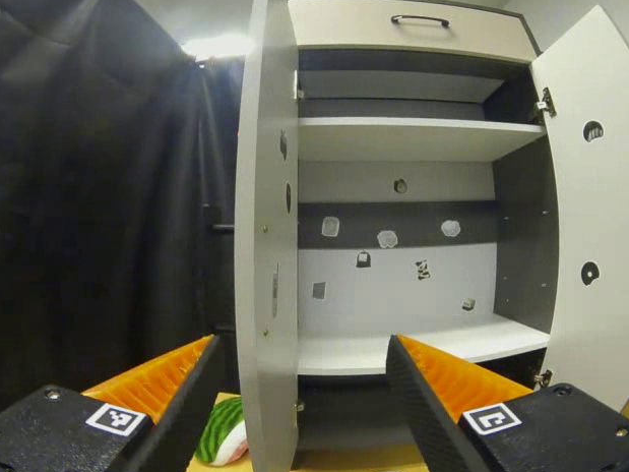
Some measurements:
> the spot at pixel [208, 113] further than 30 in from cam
Yes
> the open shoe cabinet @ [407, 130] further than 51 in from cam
No
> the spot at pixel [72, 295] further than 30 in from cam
No
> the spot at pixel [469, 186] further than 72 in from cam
No
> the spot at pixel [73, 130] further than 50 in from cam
No
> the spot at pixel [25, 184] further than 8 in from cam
Yes
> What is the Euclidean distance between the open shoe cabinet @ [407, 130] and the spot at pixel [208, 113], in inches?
31.7
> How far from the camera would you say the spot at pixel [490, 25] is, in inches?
17.9
